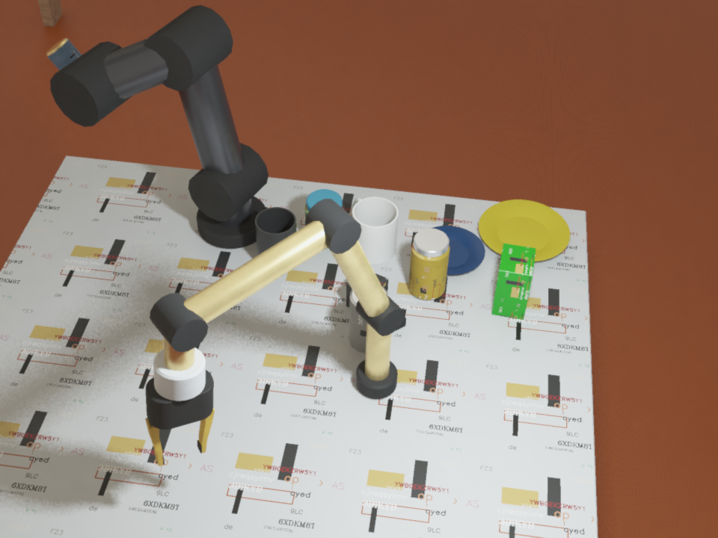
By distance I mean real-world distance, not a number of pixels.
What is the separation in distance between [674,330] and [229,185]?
5.278 ft

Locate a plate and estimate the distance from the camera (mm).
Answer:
[524, 228], 1994 mm

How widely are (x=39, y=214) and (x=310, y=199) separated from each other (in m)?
0.568

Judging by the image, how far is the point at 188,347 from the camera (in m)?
1.295

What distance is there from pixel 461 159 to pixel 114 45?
1881mm

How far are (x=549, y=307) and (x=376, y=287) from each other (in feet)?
1.598

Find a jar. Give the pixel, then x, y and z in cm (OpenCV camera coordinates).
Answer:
(428, 264), at (12.7, -0.9, 177.7)

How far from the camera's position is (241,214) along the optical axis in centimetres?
192.0

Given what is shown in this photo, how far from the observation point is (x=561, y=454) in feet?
5.282

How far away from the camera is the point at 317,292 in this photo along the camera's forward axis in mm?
1860

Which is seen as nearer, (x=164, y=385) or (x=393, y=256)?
(x=164, y=385)

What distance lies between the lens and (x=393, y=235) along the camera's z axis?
188.8 centimetres

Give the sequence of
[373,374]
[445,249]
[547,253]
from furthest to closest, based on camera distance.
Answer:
[547,253], [445,249], [373,374]

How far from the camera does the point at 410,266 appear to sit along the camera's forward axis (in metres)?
1.818

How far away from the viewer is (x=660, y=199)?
10.854 ft

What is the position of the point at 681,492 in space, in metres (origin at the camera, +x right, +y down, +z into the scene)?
(0.821, 0.570, 2.493)

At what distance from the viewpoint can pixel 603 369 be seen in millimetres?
2776

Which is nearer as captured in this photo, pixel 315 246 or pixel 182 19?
pixel 315 246

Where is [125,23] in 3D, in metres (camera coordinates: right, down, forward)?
(-0.960, -1.009, 4.027)
